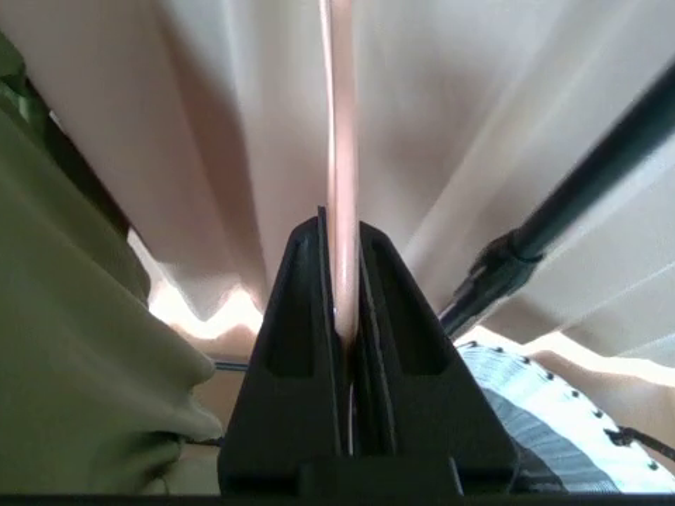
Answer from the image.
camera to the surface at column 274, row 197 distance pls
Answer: 64.0 centimeters
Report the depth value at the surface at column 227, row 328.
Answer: 99.2 centimeters
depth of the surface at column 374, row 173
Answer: 57.3 centimeters
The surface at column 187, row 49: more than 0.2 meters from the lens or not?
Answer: yes
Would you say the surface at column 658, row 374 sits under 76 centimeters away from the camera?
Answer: no
